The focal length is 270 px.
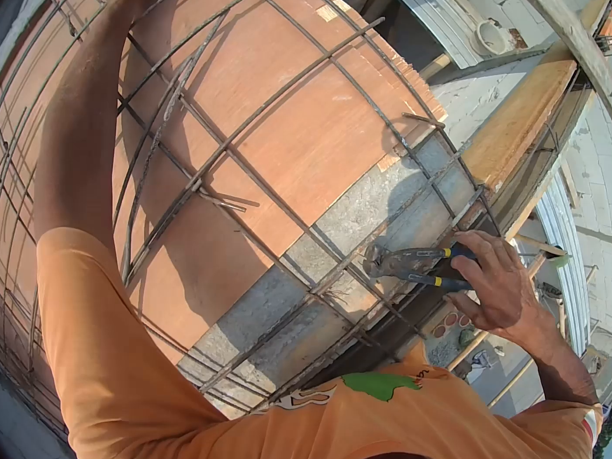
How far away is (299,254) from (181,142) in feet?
0.587

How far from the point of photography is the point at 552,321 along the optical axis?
19.6cm

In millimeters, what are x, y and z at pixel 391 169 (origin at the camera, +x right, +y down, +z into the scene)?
(95, -68, 286)

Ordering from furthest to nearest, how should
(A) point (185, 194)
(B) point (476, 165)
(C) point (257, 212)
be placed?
(B) point (476, 165) → (C) point (257, 212) → (A) point (185, 194)

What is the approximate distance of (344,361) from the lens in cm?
34.0

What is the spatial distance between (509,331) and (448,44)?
175.4 centimetres

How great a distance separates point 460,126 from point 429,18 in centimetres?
125.3

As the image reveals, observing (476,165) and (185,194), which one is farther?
(476,165)

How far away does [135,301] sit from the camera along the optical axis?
0.281 metres

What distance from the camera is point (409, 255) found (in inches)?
11.00

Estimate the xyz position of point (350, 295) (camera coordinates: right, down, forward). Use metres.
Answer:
(0.053, 0.081, 0.318)

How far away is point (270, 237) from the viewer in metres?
0.280

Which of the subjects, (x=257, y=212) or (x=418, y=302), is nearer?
(x=257, y=212)

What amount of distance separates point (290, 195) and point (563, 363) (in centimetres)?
39.0

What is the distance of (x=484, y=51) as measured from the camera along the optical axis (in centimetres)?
118.1

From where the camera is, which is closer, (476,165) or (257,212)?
(257,212)

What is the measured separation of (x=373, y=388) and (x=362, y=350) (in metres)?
0.121

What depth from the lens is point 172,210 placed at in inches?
9.70

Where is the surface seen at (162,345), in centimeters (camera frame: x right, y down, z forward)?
(-18.9, 14.7, 28.6)

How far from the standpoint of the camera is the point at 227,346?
318 millimetres

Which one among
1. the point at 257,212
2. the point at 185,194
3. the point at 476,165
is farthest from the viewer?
the point at 476,165

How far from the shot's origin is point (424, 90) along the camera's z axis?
0.257 m

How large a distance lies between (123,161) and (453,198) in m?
0.397
